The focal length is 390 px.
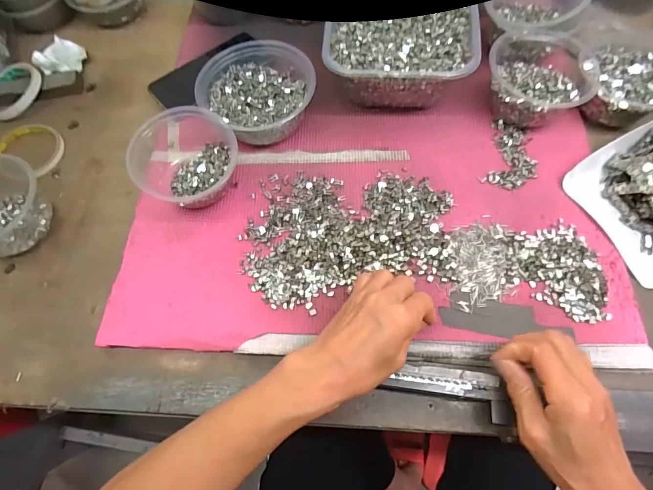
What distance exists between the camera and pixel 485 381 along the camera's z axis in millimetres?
337

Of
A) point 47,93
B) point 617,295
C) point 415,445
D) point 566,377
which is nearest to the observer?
point 566,377

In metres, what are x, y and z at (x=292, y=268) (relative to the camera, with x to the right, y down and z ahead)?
(-0.035, 0.024, 0.401)

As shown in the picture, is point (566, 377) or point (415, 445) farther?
point (415, 445)

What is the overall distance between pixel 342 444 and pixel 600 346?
0.355 meters

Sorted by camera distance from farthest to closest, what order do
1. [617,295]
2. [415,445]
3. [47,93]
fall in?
[415,445] → [47,93] → [617,295]

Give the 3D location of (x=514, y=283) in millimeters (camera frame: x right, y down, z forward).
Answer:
(188, 38, 388)

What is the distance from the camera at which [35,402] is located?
375 mm

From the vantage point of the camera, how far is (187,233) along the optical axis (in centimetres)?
43.3

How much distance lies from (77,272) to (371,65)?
40.2cm

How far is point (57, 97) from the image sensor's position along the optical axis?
1.741 ft

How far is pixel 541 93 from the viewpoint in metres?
0.427

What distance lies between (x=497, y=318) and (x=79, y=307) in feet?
1.407

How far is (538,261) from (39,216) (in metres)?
0.547

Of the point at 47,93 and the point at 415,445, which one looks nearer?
the point at 47,93

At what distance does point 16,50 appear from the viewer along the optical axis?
2.031 feet

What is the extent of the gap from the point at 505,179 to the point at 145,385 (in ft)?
1.432

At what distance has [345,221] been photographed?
42.5 cm

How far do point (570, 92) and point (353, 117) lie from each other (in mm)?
246

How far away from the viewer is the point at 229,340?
384 mm

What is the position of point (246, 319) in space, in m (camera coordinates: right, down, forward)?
(-0.080, 0.074, 0.389)

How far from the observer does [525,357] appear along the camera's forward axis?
0.312 meters

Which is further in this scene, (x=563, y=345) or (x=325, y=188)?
(x=325, y=188)
